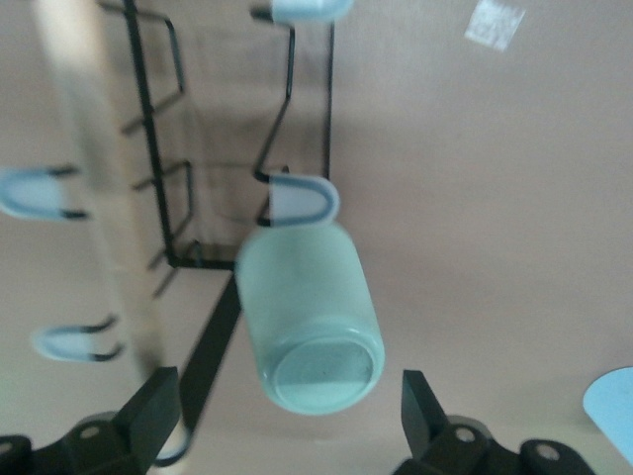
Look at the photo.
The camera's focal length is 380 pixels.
The z-distance from the camera to the grey-blue capped prong @ (302, 198) is 14 cm.
The range from the camera to the holder @ (149, 148) is 28 cm.
From the viewpoint of this photo, the mint green cup @ (308, 317) is 17 cm away.
Comparing the surface at (113, 163) with the surface at (195, 172), the object at greater depth is the surface at (195, 172).
Of the surface at (378, 431) and the surface at (69, 190), the more remote from the camera is the surface at (378, 431).
The distance from the camera to the surface at (80, 317) is 36 cm.
Looking through the camera, the surface at (491, 120) is about 26 cm away.
